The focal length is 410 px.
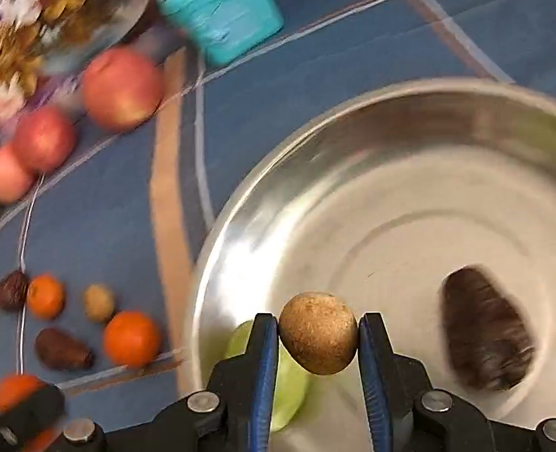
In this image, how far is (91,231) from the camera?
0.32m

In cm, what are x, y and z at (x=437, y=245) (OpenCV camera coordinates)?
(7.9, 1.0, 19.0)

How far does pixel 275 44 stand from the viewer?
318 millimetres

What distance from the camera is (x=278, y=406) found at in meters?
0.17

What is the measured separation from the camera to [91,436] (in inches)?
2.55

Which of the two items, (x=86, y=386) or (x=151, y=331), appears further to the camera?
(x=86, y=386)

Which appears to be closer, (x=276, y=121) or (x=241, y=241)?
(x=241, y=241)

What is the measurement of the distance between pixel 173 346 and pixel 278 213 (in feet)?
0.34

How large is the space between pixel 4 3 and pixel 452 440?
496mm

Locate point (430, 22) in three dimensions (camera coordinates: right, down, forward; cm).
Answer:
(10.8, -14.9, 25.3)

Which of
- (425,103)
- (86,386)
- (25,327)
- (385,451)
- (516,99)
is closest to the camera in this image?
(385,451)

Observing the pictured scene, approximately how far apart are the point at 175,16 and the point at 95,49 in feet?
0.49

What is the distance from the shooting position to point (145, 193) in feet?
0.98

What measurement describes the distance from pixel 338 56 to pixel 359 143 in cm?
9.6

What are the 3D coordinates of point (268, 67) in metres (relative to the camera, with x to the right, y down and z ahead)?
(-0.009, -0.124, 0.302)

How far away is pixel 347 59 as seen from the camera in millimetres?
268

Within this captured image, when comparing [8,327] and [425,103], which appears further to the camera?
[8,327]

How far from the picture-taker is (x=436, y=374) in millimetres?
165

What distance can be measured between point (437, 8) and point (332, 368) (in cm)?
26.9

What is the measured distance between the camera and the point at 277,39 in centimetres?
31.9

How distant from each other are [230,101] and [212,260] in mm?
144

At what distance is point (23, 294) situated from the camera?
1.096 feet

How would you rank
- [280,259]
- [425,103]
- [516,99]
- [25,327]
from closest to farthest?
[516,99] → [425,103] → [280,259] → [25,327]
